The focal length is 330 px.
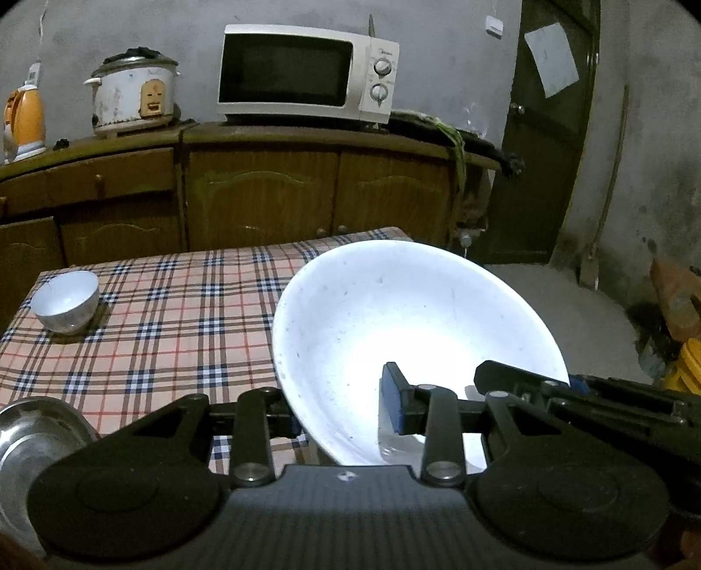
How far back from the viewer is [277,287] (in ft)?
1.853

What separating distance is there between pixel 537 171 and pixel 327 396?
2040 mm

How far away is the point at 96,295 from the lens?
1.265 ft

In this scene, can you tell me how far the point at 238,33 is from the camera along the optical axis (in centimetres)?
56.5

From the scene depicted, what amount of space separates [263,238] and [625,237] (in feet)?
7.636

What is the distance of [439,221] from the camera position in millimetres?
935

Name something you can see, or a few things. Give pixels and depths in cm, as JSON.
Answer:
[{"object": "microwave", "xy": [307, 73], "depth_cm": 67.7}, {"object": "checked tablecloth", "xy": [175, 325], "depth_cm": 44.4}, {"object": "dark door", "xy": [548, 154], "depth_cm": 157.9}, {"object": "wooden cabinet", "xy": [263, 193], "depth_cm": 74.9}]

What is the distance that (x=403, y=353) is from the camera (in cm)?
19.1

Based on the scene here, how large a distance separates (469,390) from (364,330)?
0.070m

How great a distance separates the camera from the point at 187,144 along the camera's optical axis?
0.626 meters

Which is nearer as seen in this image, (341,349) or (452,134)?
(341,349)

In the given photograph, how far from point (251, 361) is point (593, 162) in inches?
96.67

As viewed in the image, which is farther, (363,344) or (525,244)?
(525,244)

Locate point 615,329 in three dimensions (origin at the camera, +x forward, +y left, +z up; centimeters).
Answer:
(148.5, -161.0, -18.0)

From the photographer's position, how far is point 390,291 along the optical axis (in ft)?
0.639

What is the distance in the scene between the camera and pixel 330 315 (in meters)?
0.170

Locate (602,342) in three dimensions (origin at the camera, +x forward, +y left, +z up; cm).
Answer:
(135.9, -135.7, -23.3)

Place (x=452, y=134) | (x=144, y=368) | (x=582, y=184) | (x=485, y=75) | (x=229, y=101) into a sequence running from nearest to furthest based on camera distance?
(x=144, y=368), (x=229, y=101), (x=452, y=134), (x=485, y=75), (x=582, y=184)
